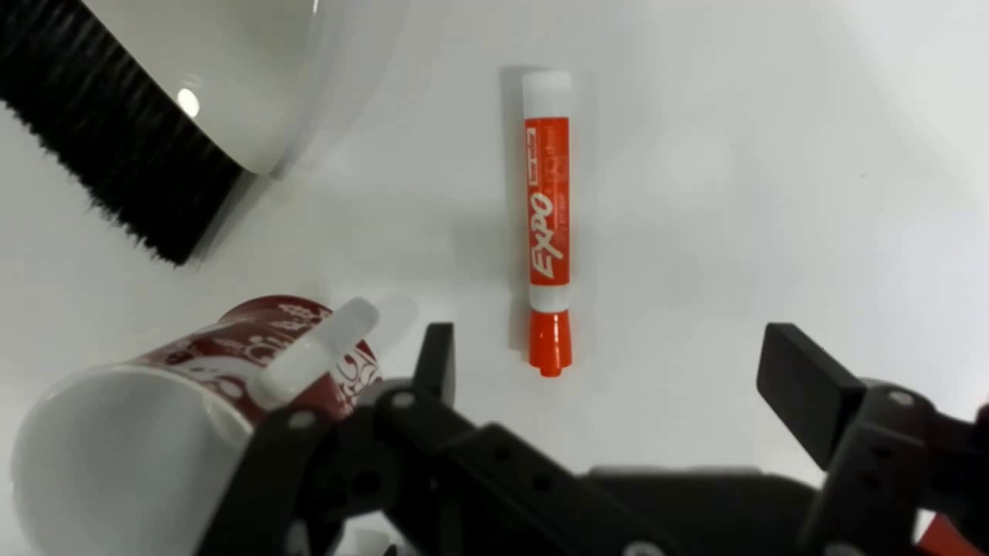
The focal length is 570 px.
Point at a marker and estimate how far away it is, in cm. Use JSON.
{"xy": [547, 86], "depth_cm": 21.5}
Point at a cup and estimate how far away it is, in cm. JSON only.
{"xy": [135, 431], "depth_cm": 21.3}
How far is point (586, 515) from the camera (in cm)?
7.5
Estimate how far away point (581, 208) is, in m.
0.226
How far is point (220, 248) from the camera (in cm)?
24.6
